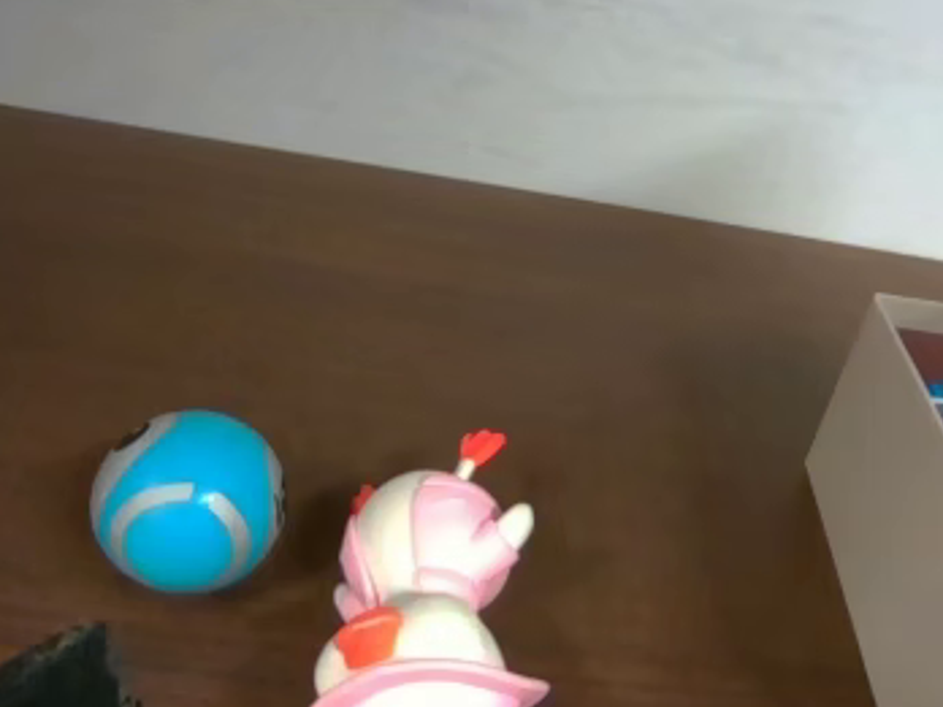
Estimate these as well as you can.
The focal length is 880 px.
Question: From what the wrist cam shows, up or down to be dead-on the pink-and-white toy seen at 421,702?
Answer: down

Question: how far is the hand from the blue ball seen at 191,475 at the finger tips
Give it in cm.
Answer: 20.4

Question: Please estimate how far the pink-and-white toy seen at 421,702 lies ahead of the gripper tips along its pointing axis. Give it in cm.
Answer: 9.4

Question: So is the pink-and-white toy seen at 421,702 left of the fingers, or right of them?
Answer: left

